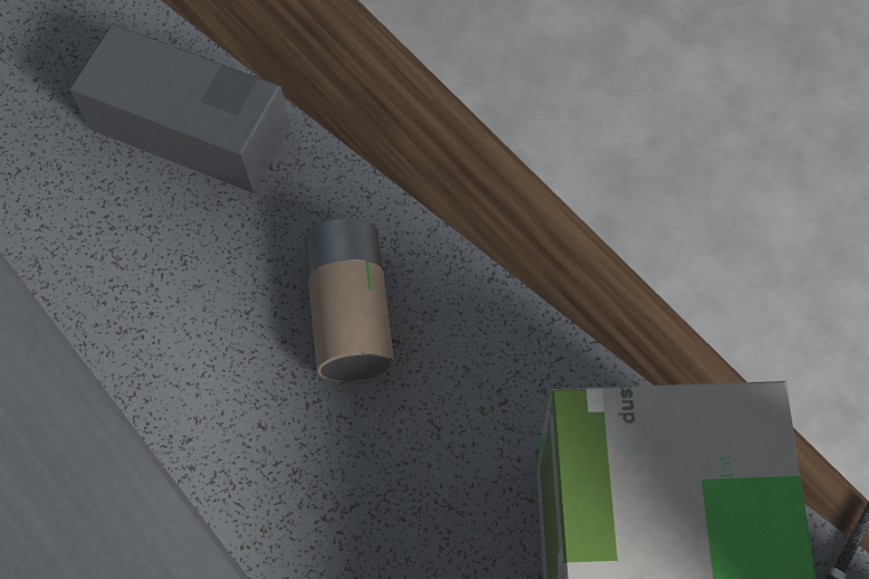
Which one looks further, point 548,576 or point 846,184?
point 846,184

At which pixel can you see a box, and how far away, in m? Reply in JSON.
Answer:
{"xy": [182, 107], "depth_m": 0.447}

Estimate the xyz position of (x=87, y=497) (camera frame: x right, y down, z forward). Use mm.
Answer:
(-48, 29, 176)

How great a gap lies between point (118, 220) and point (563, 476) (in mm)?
207

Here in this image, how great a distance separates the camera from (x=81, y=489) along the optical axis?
6.94 inches

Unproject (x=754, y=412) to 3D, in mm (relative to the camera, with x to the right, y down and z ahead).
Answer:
(88, 34, 348)

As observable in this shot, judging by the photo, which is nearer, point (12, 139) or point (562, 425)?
point (562, 425)

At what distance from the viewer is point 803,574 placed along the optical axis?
330 mm

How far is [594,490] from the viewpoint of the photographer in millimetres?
340

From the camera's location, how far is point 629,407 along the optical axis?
34.9cm

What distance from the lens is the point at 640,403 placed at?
35.0 cm

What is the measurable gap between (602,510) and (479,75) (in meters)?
0.95

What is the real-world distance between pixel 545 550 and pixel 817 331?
0.80m

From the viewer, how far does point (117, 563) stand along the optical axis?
0.17 m

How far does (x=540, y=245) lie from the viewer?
0.46 meters

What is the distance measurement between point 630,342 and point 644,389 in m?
0.09

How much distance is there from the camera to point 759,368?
112.2 cm

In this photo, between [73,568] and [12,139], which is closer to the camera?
[73,568]
